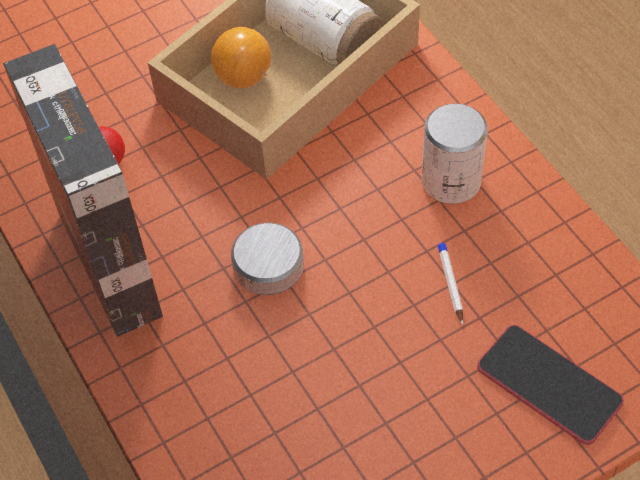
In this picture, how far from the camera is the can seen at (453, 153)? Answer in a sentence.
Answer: Seen from the camera, the can seen at (453, 153) lies at a depth of 4.6 ft.
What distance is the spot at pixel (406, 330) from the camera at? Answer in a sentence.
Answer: From the viewpoint of this photo, the spot at pixel (406, 330) is 4.6 ft away.
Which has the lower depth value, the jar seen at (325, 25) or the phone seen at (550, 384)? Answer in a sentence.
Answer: Comparing the jar seen at (325, 25) and the phone seen at (550, 384), the smaller distance from the camera belongs to the phone.
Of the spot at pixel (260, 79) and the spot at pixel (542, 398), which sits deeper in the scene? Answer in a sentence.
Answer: Of the two, the spot at pixel (260, 79) and the spot at pixel (542, 398), the farther is the spot at pixel (260, 79).
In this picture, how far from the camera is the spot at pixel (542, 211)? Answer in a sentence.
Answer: From the viewpoint of this photo, the spot at pixel (542, 211) is 4.9 ft away.
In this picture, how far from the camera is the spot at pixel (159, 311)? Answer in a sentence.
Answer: The spot at pixel (159, 311) is at a depth of 4.6 ft.
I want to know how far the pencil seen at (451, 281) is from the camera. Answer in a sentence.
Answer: The pencil seen at (451, 281) appears at a camera distance of 4.7 ft.
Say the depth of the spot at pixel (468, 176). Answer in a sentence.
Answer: The spot at pixel (468, 176) sits 4.8 ft from the camera.
